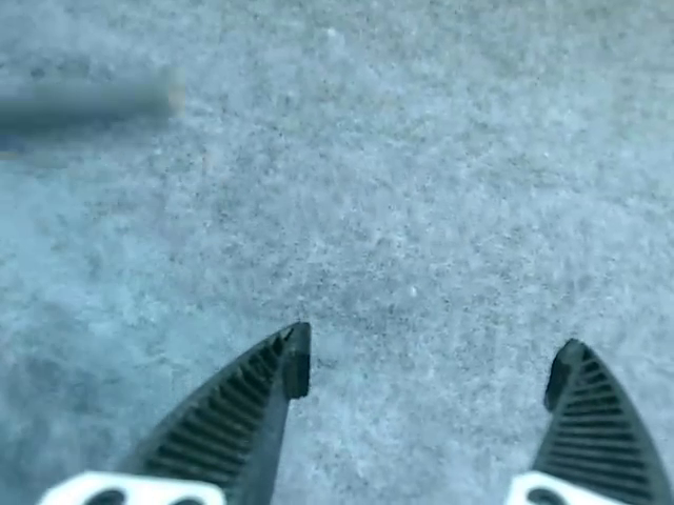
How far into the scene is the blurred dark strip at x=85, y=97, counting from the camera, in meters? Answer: 0.174m.
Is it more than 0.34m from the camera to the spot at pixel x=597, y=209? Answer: No.
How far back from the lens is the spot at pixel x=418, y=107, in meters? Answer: 0.193m.
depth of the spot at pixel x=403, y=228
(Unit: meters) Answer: 0.173m.
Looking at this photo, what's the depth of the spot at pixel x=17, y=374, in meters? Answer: 0.140m.
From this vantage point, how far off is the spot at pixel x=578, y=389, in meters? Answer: 0.101m.
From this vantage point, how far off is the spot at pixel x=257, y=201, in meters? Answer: 0.169m.
